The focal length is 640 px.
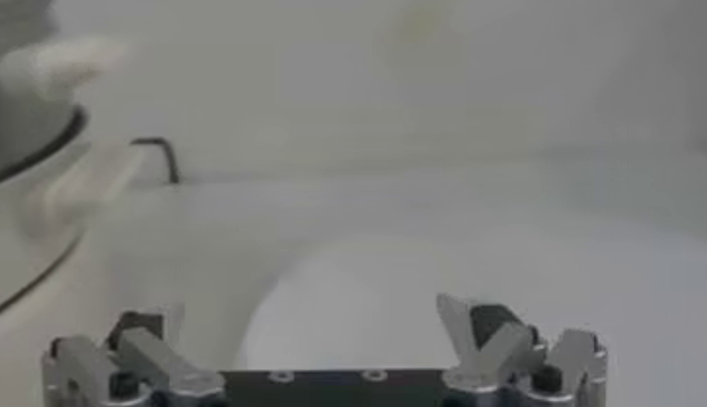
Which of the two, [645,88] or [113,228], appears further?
[645,88]

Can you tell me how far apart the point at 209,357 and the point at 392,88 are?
1.125 ft

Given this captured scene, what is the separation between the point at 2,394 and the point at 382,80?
448 mm

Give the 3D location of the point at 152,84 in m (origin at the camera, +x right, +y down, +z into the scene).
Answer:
(-0.200, -0.118, 0.614)

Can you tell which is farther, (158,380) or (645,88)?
(645,88)

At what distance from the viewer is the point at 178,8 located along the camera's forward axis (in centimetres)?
58.4

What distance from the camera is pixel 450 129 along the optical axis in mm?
655

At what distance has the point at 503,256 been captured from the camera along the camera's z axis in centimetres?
46.1

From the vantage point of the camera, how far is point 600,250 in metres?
0.45

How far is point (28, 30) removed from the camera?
269 mm

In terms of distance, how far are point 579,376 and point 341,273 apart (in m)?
0.28

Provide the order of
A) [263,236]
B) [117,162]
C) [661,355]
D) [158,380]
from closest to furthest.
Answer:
[158,380], [117,162], [661,355], [263,236]

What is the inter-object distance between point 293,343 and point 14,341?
148 millimetres

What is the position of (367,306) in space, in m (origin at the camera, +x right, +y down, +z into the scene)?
(0.007, 0.064, 0.412)

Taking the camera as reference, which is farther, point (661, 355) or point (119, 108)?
point (119, 108)

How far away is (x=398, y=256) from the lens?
1.541 feet

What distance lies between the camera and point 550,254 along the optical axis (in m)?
0.46

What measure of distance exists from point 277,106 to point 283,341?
32.3 cm

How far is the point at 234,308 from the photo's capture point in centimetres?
43.7

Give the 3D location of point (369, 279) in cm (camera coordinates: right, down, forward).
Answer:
(0.9, 5.1, 44.1)

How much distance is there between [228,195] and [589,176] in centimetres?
33.6

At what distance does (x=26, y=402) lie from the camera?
288 millimetres

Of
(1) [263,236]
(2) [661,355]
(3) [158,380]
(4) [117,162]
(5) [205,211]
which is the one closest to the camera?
(3) [158,380]
